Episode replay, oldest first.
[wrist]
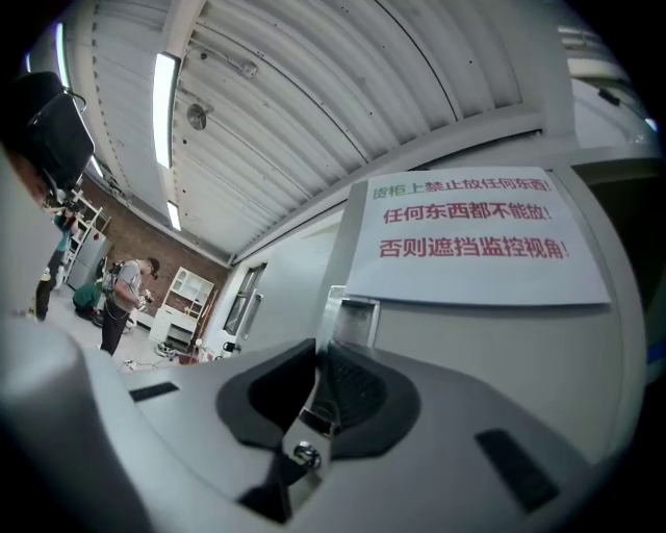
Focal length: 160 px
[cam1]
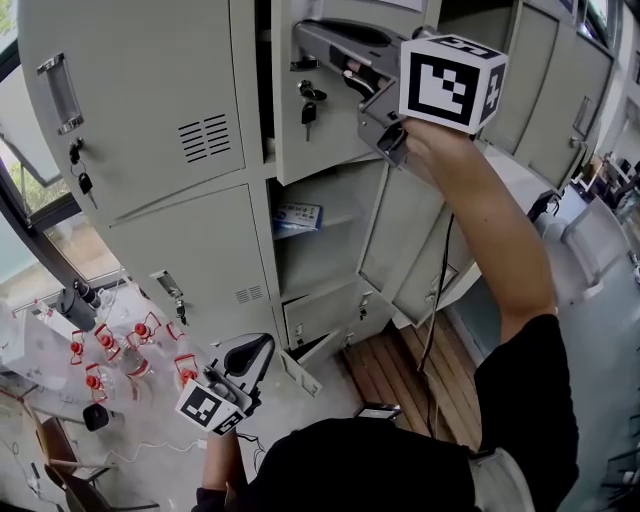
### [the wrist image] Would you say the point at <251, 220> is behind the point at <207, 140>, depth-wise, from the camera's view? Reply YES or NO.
YES.

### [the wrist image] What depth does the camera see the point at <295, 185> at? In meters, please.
1.52

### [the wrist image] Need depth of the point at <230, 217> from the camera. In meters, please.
2.31

